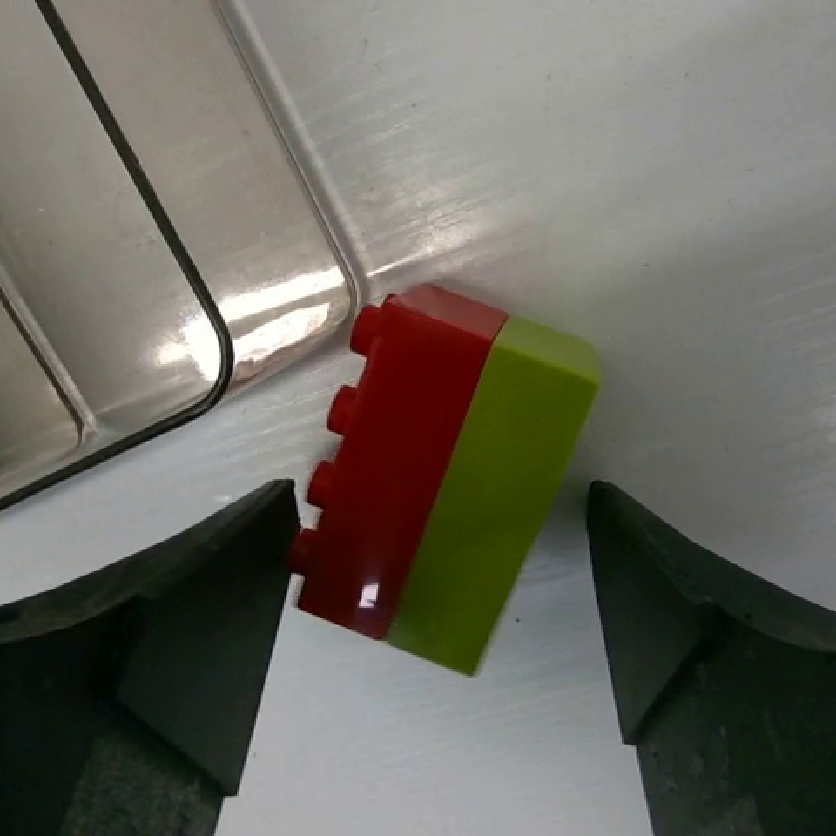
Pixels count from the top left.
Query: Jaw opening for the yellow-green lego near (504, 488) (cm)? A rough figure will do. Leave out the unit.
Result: 2
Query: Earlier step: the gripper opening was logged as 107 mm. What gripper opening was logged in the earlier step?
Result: The logged gripper opening was 107 mm.
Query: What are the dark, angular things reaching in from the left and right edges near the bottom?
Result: Gripper fingers
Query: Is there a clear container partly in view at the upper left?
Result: Yes, part of a clear container shows at the upper left.
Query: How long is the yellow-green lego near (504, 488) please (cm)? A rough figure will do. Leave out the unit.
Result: 7
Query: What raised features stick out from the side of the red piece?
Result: Studs
